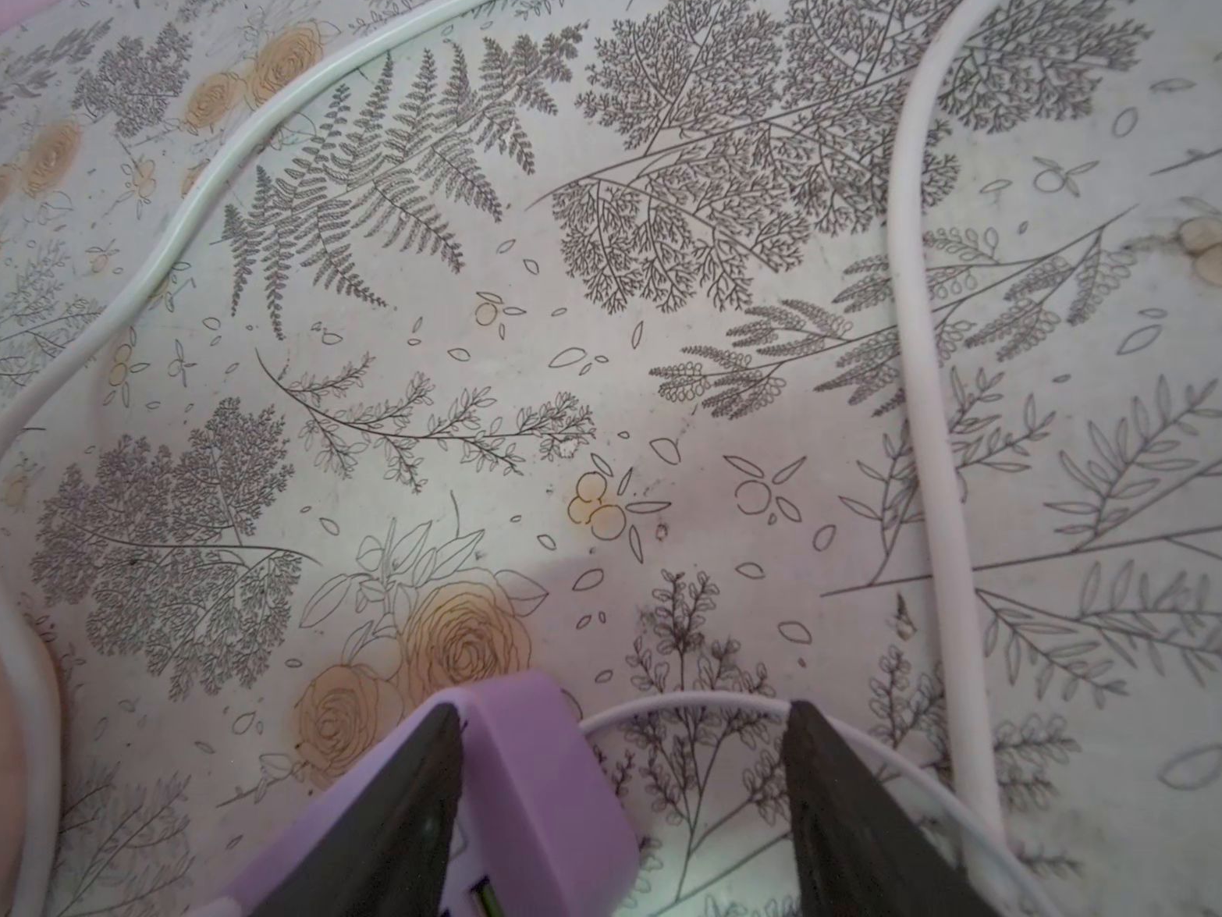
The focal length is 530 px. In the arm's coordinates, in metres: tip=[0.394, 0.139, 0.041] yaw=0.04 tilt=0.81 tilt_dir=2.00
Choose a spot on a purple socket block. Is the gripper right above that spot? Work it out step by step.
Purple socket block: at (552, 844)
Going straight down, the gripper lands at: (665, 704)
Offset right in the picture ≈ -0.011 m
Offset up in the picture ≈ -0.015 m
Picture right, in the arm's axes = (cos(yaw), sin(yaw)) = (cos(0.04), sin(0.04)) = (0.999, 0.040)
Picture up, in the arm's axes = (-sin(yaw), cos(yaw)) = (-0.040, 0.999)
Move = offset right × picture right + offset up × picture up = -0.011 × (0.999, 0.040) + (-0.015) × (-0.040, 0.999) = (-0.010, -0.015) m
New position = tip + move = (0.394, 0.139) + (-0.010, -0.015) = (0.384, 0.124) m
Length of the move = √((-0.010)² + (-0.015)²) = 0.018 m
Lined up (within 0.02 m)? 0.018 < 0.02, so yes
